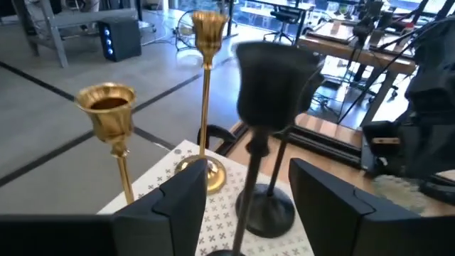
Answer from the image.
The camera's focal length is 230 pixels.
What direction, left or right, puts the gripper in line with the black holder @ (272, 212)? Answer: right
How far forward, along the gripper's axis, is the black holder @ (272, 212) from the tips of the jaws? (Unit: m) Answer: 0.112 metres
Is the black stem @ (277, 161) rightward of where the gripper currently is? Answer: yes
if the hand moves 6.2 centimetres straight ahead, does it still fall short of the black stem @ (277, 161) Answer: yes
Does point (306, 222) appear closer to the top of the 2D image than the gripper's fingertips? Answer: no
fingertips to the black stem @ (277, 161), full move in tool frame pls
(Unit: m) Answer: 0.037 metres to the right; 0.050 metres down; 0.105 metres forward
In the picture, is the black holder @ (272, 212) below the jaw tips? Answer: yes
